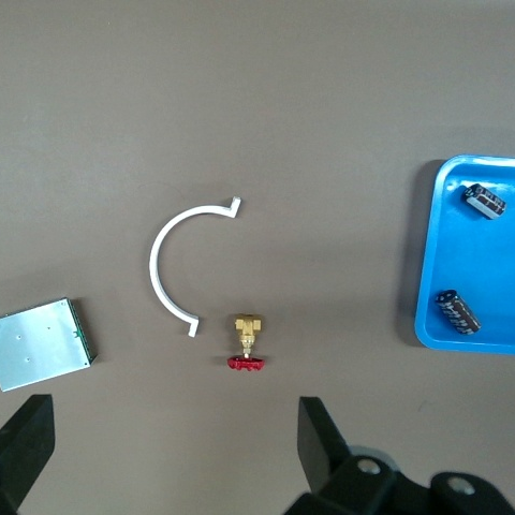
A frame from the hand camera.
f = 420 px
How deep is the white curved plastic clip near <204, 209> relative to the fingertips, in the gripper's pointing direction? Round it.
0.40 meters
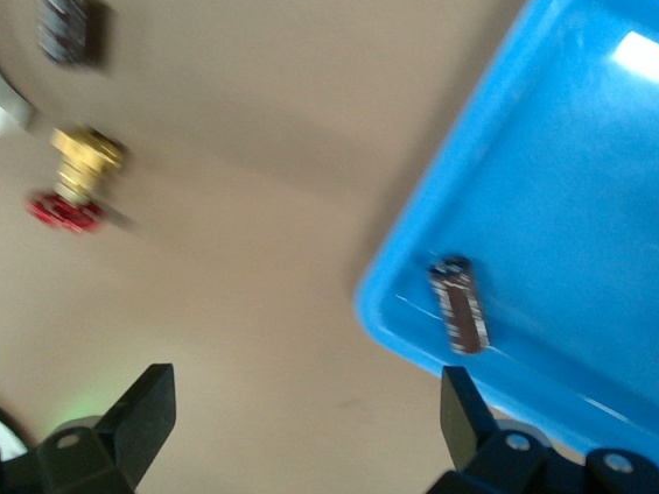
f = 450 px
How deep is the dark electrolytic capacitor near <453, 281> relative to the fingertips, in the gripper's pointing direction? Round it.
0.12 meters
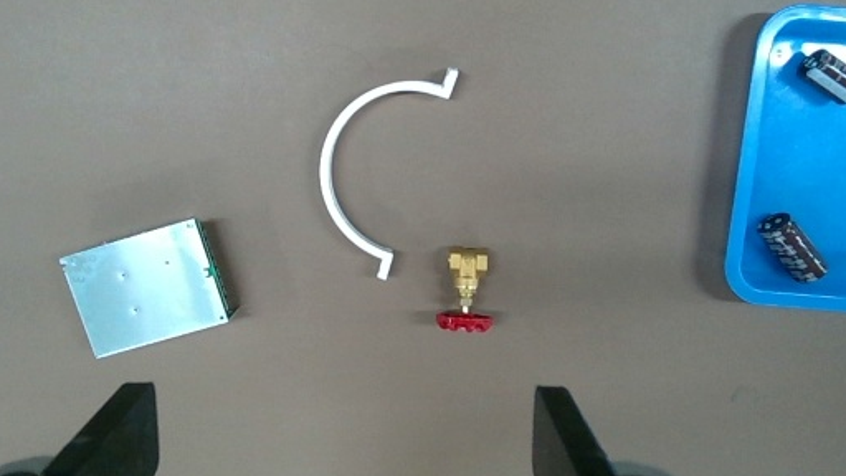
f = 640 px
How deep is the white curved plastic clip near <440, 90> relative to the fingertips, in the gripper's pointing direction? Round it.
0.40 meters
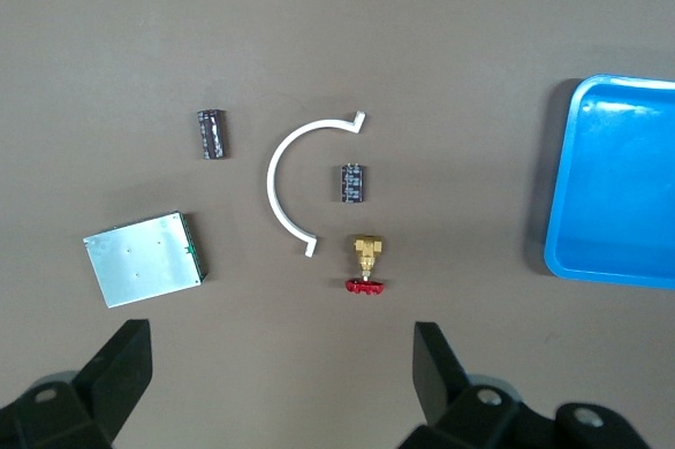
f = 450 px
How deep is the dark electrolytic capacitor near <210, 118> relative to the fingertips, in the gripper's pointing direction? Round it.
0.41 meters
